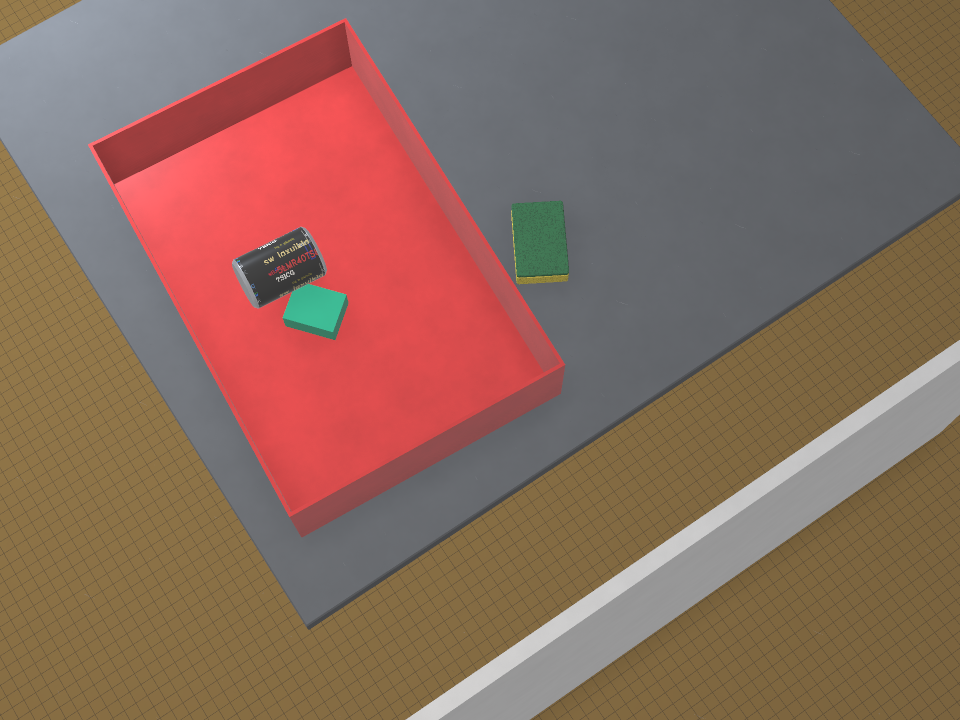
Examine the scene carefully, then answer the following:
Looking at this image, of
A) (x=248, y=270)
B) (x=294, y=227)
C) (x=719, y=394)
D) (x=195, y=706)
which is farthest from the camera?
(x=719, y=394)

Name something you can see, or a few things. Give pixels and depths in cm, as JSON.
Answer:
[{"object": "block", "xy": [316, 311], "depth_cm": 192.1}]

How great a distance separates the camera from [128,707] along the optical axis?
2.478 meters

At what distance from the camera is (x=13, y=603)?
2.541 metres

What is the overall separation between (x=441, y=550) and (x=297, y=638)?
303mm

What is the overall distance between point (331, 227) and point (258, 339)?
0.195 m

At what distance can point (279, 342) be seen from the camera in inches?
76.38

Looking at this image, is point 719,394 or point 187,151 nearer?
point 187,151

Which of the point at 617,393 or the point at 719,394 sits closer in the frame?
the point at 617,393

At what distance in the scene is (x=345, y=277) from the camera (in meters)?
1.972

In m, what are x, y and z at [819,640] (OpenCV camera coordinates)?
(0.609, 0.503, 2.509)

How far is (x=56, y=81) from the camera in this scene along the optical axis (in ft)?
6.837

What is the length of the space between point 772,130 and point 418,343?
2.006 ft

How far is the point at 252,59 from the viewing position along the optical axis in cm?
209.4

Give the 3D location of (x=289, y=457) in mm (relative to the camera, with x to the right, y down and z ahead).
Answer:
(-257, 131, 1885)

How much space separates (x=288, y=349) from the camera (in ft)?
6.354

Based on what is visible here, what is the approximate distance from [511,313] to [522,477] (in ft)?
0.745

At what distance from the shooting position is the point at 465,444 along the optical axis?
74.08 inches
